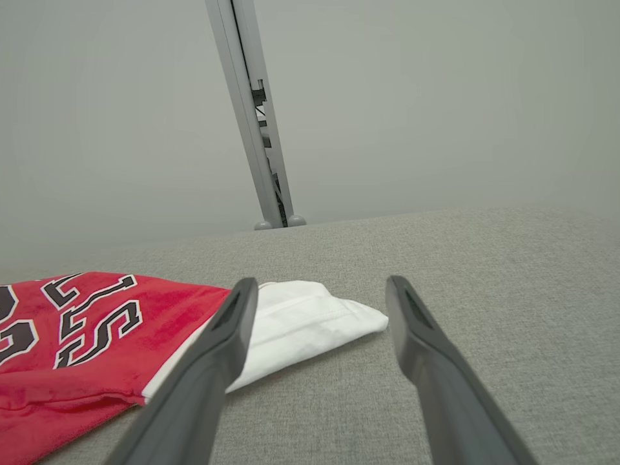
Operator: Estimate depth: the white sleeve at (298,320).
Robot: Roughly 20.2 centimetres.
Operator: How far off is the spot at (90,97) from the white sleeve at (298,320)?
Robot: Roughly 60.9 centimetres.
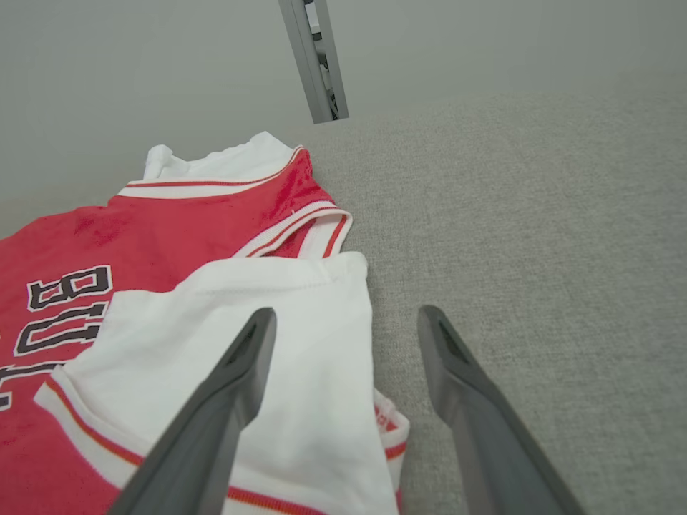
Operator: Estimate depth: the spot at (197,312).
Robot: Roughly 16.3 centimetres.
Operator: How far off is the spot at (650,274) from the spot at (197,312)?
Robot: Roughly 19.9 centimetres.
